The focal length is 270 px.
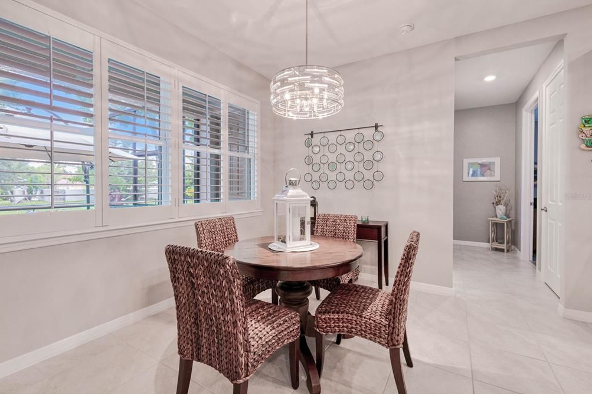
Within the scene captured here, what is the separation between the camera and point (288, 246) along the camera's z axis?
1933 mm

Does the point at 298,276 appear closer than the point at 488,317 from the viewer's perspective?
Yes

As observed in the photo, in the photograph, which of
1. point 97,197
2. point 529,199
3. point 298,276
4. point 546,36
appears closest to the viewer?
point 298,276

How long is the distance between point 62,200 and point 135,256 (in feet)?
2.42

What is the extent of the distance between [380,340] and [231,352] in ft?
2.69

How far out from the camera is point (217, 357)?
130 centimetres

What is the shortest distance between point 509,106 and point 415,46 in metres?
3.23

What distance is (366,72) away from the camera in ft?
11.7

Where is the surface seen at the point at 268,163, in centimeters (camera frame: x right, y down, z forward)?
(-41, -52, 417)

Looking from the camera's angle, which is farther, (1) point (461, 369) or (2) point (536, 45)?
(2) point (536, 45)

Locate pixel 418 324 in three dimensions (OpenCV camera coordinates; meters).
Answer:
(1.08, 1.12, 2.41)

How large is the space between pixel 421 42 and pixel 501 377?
3230mm

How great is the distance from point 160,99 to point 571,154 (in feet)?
12.8

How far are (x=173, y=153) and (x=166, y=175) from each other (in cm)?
24

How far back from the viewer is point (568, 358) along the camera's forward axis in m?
1.91

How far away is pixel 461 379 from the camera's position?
170 centimetres

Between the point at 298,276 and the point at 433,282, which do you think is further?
the point at 433,282

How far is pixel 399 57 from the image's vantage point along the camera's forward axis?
335 centimetres

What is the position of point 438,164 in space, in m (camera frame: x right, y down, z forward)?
(1.63, -0.37, 3.14)

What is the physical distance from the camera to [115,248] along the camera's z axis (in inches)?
91.6

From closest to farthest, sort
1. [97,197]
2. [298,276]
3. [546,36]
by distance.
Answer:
[298,276], [97,197], [546,36]

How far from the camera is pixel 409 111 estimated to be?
3304mm

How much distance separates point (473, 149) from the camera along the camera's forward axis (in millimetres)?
5510
